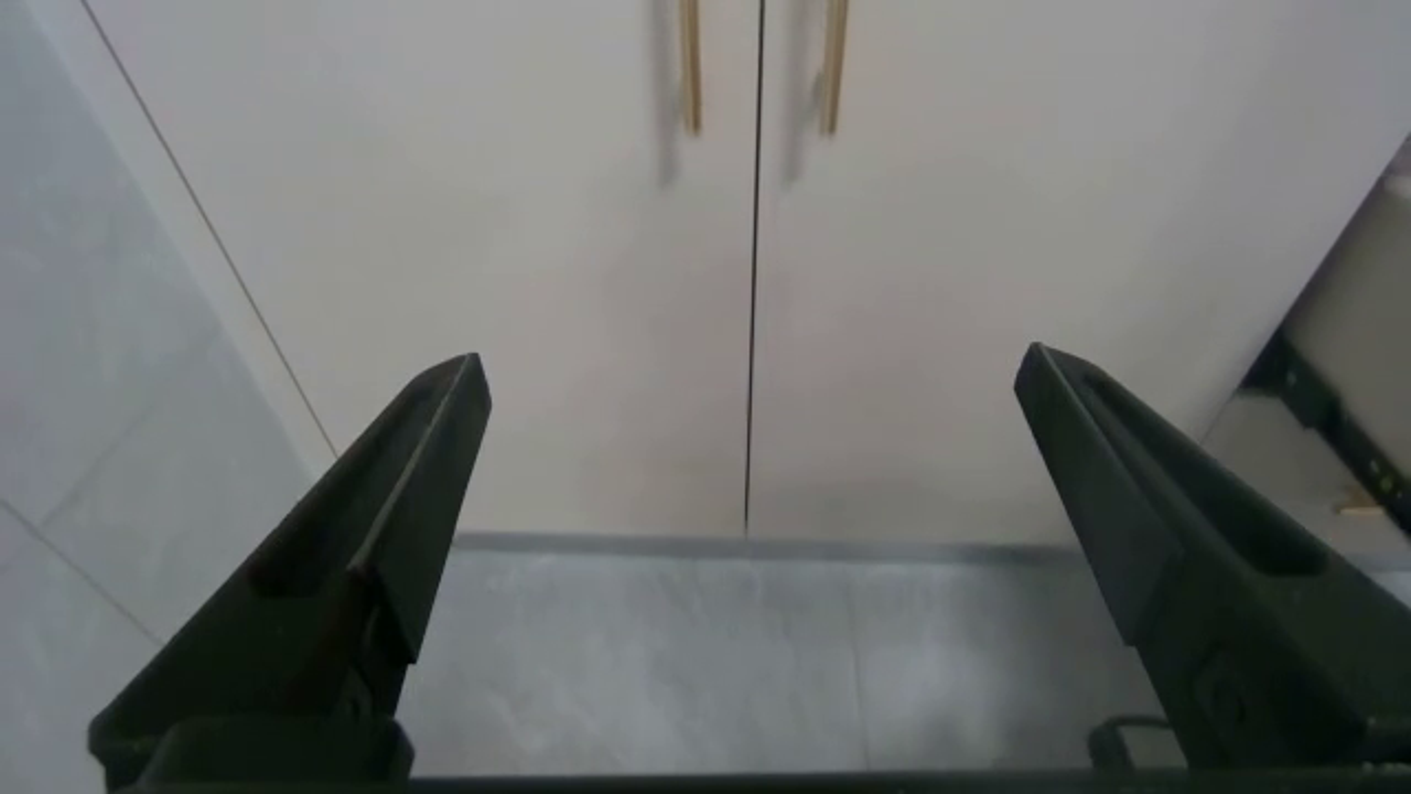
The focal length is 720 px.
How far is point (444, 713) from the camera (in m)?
0.723
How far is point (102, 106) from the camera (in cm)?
45.5
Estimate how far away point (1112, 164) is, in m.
0.442
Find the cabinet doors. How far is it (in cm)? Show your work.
Position in the image: (927, 263)
Endpoints: (761, 272), (1312, 272)
Apparent size = 1312 - 761 = 551 px
Actual size ~ 37.8 cm
Distance from the camera = focal length * actual size / apparent size = 720 * 37.8 / 551 = 49.4 cm
